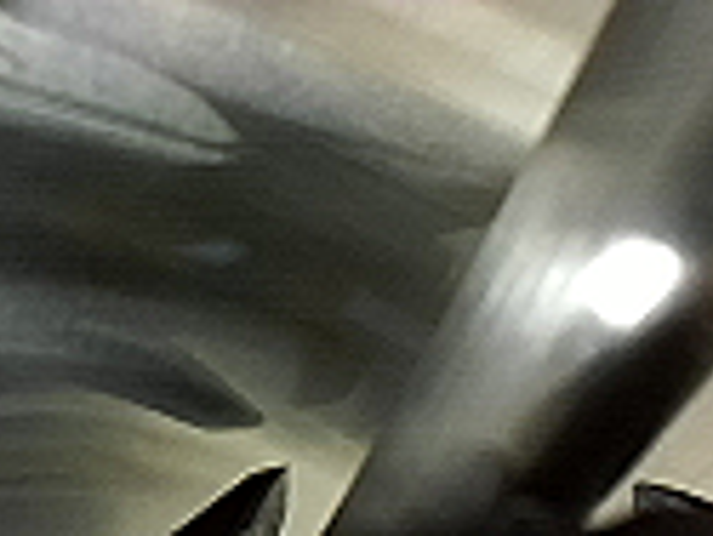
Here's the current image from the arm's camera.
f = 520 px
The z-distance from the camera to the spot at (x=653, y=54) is 4 inches.
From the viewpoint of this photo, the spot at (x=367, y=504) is 5 inches away.
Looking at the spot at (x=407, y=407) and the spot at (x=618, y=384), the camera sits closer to the spot at (x=618, y=384).
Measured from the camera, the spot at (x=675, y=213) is 4 inches away.
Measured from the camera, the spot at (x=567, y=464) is 4 inches away.
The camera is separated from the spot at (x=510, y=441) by 4 inches.
